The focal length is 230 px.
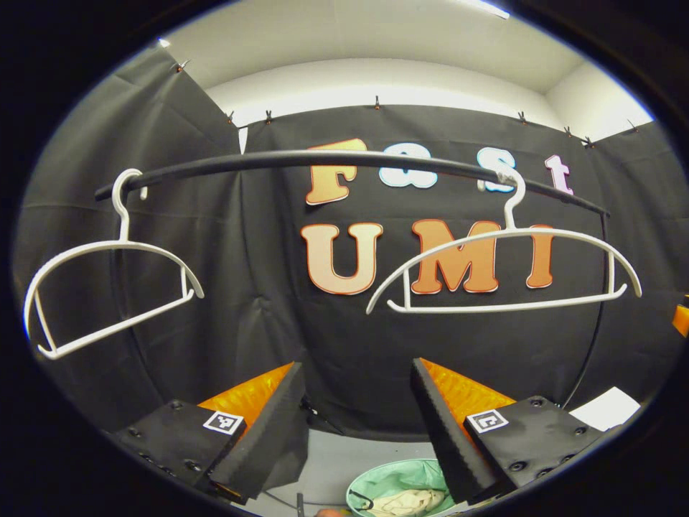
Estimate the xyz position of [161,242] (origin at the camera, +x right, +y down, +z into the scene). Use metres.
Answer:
(-0.595, -0.062, 0.568)

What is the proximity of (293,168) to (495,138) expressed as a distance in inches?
36.71

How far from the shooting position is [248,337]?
0.91 metres

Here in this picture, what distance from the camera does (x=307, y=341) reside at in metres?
0.98

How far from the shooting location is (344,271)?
883 mm

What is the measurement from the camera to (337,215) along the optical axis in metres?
0.88

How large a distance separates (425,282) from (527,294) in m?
0.46

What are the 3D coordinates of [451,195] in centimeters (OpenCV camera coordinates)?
(40.8, -27.8, 78.8)

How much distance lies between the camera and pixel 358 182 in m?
0.87

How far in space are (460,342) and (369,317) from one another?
0.38 meters

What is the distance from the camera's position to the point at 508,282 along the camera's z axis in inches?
28.52

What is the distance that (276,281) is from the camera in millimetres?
977

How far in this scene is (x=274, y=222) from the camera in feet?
3.20

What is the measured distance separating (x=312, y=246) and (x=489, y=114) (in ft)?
3.69

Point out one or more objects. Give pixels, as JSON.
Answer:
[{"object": "black rail", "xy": [343, 160]}, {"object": "green laundry hamper", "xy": [392, 480]}]

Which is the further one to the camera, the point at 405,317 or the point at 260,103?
the point at 260,103

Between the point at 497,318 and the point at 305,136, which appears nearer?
the point at 497,318
